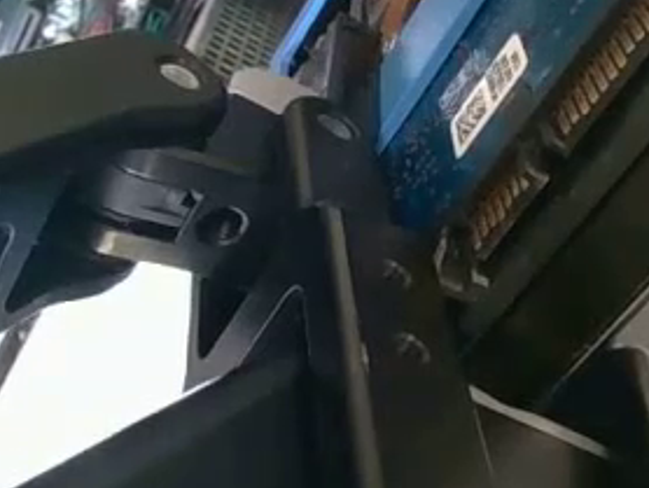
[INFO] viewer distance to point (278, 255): 98 millimeters
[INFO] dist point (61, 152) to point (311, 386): 32 millimeters
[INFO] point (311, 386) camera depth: 81 millimeters
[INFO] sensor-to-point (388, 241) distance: 92 millimeters
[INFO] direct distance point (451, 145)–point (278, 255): 26 millimeters
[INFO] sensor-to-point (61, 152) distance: 88 millimeters
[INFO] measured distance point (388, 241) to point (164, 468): 33 millimeters
